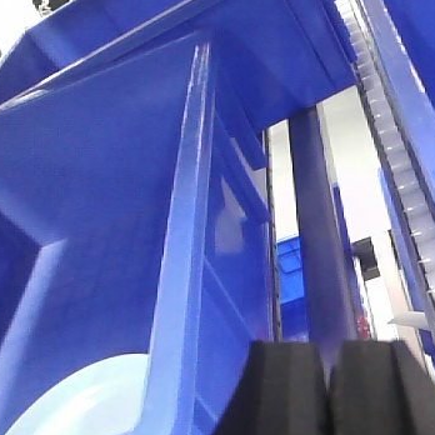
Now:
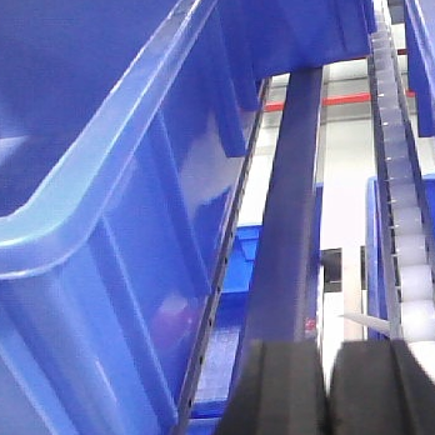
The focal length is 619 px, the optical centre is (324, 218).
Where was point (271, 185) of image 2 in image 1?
[303, 249]
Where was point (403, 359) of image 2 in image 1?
on the gripper
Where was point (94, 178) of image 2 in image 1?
[182, 371]
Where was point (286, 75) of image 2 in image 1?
[284, 118]
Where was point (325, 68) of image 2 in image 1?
[318, 103]
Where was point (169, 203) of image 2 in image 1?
[228, 323]
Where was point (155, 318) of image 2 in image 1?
hidden
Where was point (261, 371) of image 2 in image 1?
on the gripper
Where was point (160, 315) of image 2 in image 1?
hidden
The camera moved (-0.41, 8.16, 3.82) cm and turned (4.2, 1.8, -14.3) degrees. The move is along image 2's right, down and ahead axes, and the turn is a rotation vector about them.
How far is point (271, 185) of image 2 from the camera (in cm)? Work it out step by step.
Match in image 1: (303, 249)
Lens distortion: small
Corrected for the turn = (303, 249) rotated by (-4.2, -1.8, 14.3) degrees = (271, 286)
Parallax in y = 286 - 185 = 101 px
Pixels from centre = 286 - 218 = 68 px
Depth = (focal length * move down - pixels from centre * move ahead) / parallax = (619 * 8.16 - 68 * 3.82) / 101 = (5051.04 - 259.76) / 101 = 4791.28 / 101 = 47.4 cm
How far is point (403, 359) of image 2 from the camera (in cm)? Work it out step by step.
Match in image 1: it moves with the camera, so can't triangulate
Depth by eye ≈ 10.1 cm
